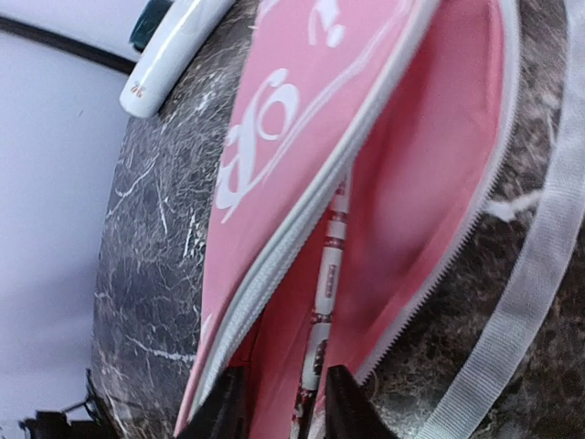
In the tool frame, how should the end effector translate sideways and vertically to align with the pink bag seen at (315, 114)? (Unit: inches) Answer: In the gripper's frame, pointing the fingers straight at the pink bag seen at (315, 114) calls for a shift of 0.4 inches to the right and 3.0 inches up.
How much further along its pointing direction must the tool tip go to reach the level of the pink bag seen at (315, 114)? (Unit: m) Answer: Approx. 0.047 meters.
